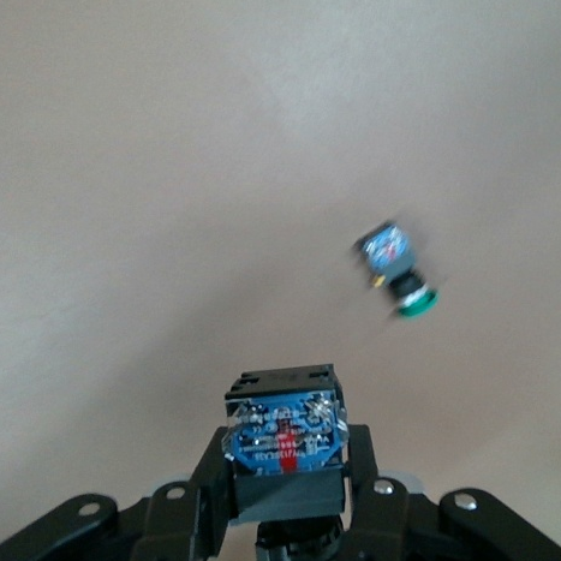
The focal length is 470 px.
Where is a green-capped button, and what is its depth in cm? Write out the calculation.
Position in the image: (400, 278)
Edges: (373, 230), (418, 314)
Span in the image = sqrt((418 - 373)^2 + (314 - 230)^2) = 95 px
True span ≈ 8.1 cm
Depth = focal length * true span / span in the image = 470 * 8.1 / 95 = 40.1 cm
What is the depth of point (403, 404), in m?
0.445
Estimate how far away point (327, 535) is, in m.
0.143
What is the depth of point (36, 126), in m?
0.354
